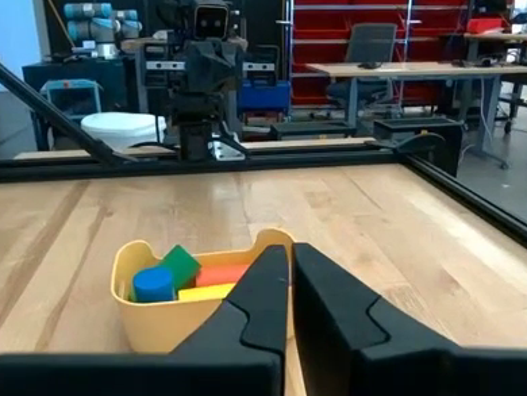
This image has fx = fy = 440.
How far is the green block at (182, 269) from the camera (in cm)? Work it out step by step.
Physical size ~ 3.1 cm
Opposite edges: (170, 251), (190, 281)
Size in pixels = sqrt((190 - 170)**2 + (281 - 251)**2) = 36 px
Distance = focal length * physical size / size in pixels = 440 * 3.1 / 36 = 37.9 cm
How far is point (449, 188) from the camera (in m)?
0.643
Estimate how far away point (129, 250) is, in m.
0.378
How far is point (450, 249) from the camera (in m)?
0.487
